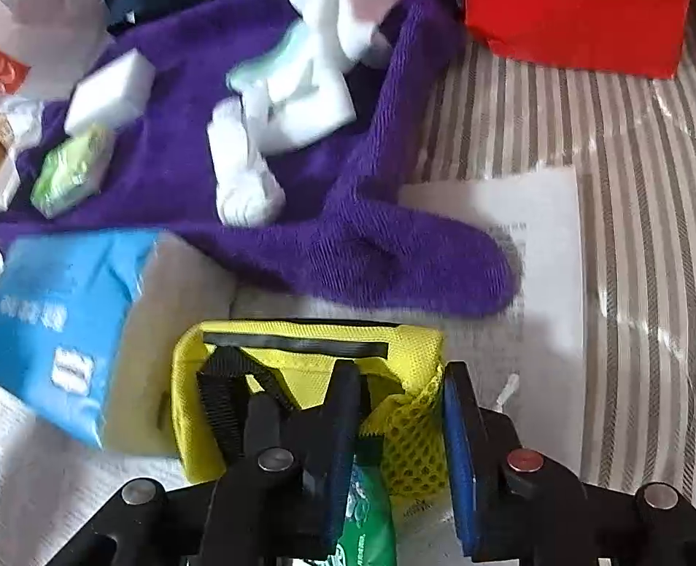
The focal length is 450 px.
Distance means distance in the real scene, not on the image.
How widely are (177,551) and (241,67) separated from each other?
0.275m

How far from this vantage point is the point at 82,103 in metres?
0.310

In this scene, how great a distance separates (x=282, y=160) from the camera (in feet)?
0.731

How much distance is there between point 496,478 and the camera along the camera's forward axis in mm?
73

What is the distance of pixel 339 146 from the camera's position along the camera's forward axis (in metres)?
0.207

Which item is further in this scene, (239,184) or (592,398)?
(239,184)

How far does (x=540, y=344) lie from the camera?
5.66 inches

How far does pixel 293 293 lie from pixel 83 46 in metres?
0.434

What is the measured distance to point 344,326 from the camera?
126 mm

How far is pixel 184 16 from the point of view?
0.303 meters

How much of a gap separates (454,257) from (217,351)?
0.085 meters

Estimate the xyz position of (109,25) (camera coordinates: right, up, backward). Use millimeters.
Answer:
(-227, 229, -321)

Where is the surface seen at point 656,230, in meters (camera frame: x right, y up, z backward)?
(0.121, 0.020, -0.146)

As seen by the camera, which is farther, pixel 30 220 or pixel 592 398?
pixel 30 220

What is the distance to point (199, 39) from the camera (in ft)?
1.031

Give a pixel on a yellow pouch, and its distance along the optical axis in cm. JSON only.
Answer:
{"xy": [318, 348], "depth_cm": 12.5}

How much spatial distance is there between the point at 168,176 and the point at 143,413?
0.162 meters

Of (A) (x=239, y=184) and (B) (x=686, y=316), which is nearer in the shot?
(B) (x=686, y=316)
